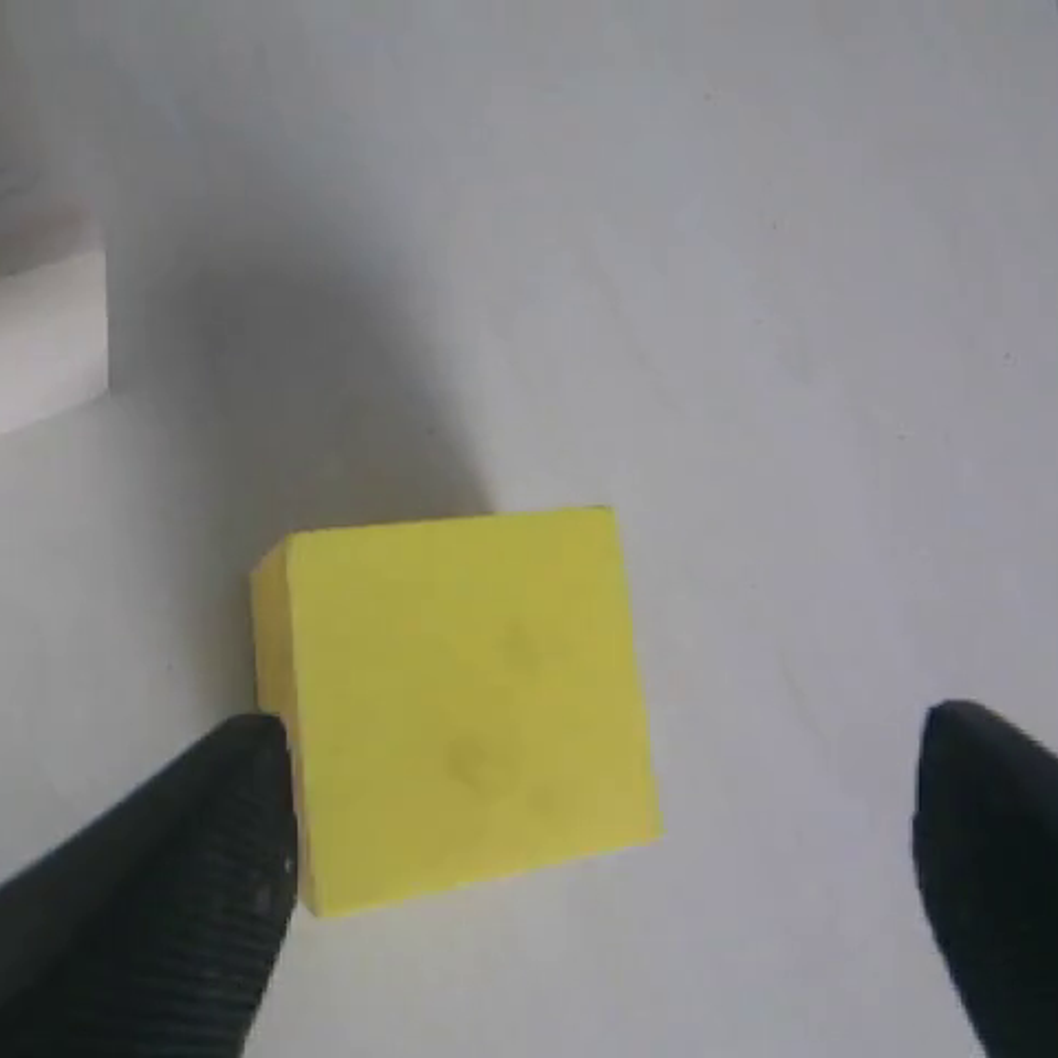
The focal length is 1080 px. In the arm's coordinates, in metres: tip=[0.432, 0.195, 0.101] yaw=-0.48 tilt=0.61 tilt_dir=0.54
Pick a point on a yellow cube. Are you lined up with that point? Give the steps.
Yellow cube: pixel (448, 662)
Where the gripper would land, going straight down: (459, 744)
Error right in the image ~ -0.002 m
Error up in the image ~ 0.013 m
Image right, in the arm's axes = (cos(yaw), sin(yaw)) = (cos(-0.48), sin(-0.48)) = (0.887, -0.462)
Image up, in the arm's axes = (-sin(yaw), cos(yaw)) = (0.462, 0.887)
Move = error right * image right + error up * image up = -0.002 * (0.887, -0.462) + 0.013 * (0.462, 0.887) = (0.004, 0.012) m
Target = tip + move = (0.432, 0.195) + (0.004, 0.012) = (0.436, 0.207) m
Length of the move = sqrt(0.004**2 + 0.012**2) = 0.013 m
Lined up (within 0.02 m)? 0.013 < 0.02, so yes
